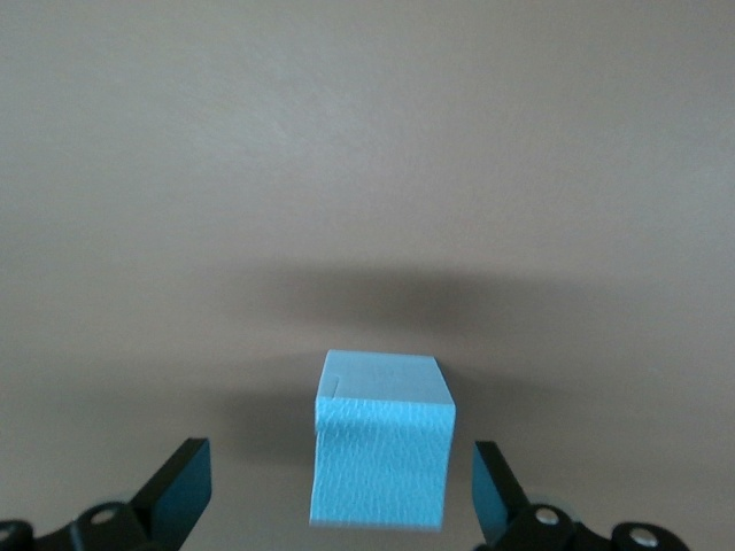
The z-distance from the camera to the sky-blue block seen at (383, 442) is one hundred eighty-two millimetres.
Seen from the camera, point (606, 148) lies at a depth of two hundred thirty-two millimetres.
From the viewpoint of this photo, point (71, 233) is two hundred thirty-seven millimetres away.
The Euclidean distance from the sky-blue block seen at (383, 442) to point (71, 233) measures one hundred ninety-seven millimetres.
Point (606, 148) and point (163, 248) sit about two hundred forty-two millimetres from each other.
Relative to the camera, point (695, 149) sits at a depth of two hundred thirty-three millimetres.
